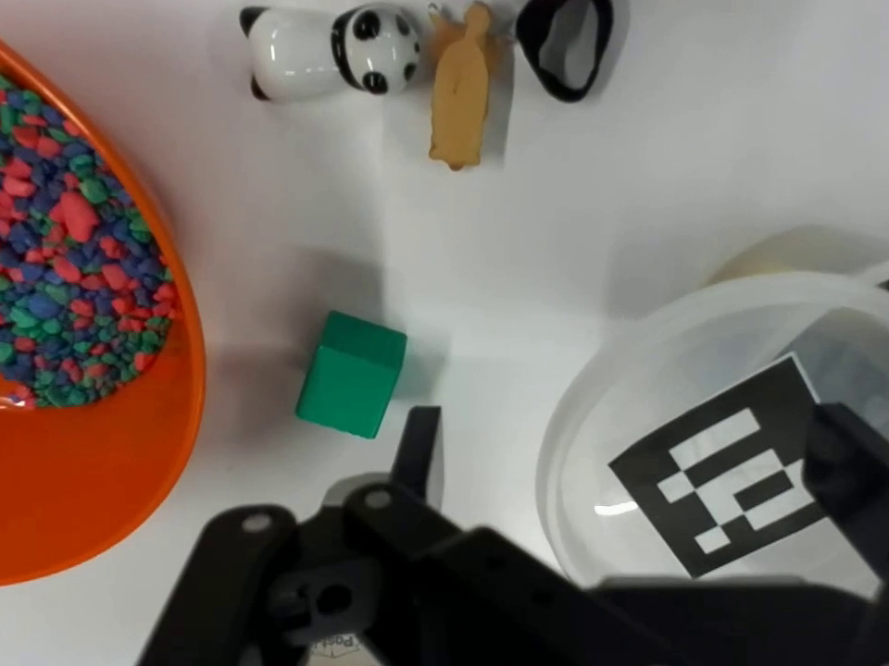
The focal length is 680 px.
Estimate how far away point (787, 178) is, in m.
0.234
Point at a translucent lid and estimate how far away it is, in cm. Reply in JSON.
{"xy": [682, 369], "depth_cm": 18.5}
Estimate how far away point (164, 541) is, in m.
0.289
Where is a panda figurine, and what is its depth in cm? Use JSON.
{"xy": [301, 55], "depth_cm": 19.9}
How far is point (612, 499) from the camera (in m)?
0.203
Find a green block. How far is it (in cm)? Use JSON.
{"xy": [352, 377], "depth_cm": 22.5}
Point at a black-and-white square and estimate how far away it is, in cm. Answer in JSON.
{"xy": [723, 468], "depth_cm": 19.7}
